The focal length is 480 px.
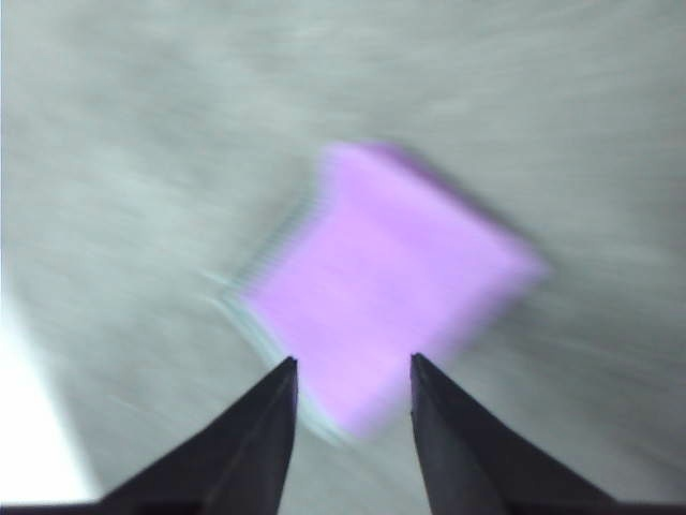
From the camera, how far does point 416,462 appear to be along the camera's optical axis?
0.228m

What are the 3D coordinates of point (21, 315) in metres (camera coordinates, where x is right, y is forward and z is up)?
(-0.243, 0.358, -0.044)

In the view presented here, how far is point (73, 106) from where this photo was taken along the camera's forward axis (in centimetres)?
40.9

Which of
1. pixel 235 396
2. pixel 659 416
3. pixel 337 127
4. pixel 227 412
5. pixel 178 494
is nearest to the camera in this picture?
pixel 178 494

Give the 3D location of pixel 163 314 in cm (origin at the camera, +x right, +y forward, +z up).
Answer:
(-12.0, 30.9, -3.7)

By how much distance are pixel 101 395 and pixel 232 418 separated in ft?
0.866

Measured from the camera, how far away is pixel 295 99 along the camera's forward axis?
0.319 metres

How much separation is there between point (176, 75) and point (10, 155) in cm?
18.0

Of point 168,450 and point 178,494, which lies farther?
point 168,450

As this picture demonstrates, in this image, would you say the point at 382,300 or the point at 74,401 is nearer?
the point at 382,300

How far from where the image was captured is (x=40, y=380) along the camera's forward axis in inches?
13.12

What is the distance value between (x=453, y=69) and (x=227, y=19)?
188mm

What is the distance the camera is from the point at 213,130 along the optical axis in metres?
0.339

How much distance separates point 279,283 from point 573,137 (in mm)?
171

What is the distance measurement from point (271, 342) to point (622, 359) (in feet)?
0.564

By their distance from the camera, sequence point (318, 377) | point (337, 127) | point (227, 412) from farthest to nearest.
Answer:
point (337, 127) > point (318, 377) > point (227, 412)

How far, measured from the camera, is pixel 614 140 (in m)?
0.234

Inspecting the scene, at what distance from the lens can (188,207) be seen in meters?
0.327

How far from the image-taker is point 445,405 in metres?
0.096

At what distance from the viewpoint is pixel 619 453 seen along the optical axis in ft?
0.654

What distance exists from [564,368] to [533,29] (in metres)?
0.181

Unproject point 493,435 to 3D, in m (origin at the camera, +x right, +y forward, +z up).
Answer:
(0.025, 0.085, -0.031)
